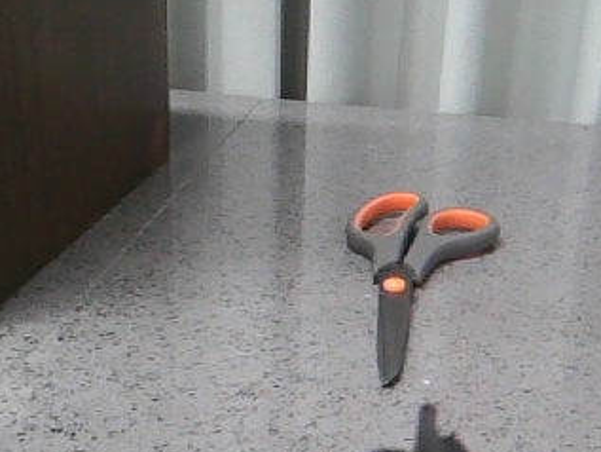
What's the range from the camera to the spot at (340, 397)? approximately 33.4 cm
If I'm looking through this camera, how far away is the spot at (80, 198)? approximately 46.7 cm
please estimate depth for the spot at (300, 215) approximately 51.6 cm
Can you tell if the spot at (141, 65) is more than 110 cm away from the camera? no
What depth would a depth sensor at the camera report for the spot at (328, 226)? approximately 50.2 cm
